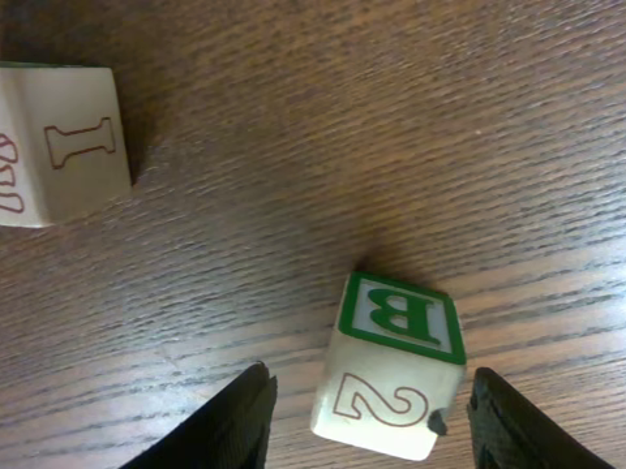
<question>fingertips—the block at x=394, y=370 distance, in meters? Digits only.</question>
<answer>0.010</answer>
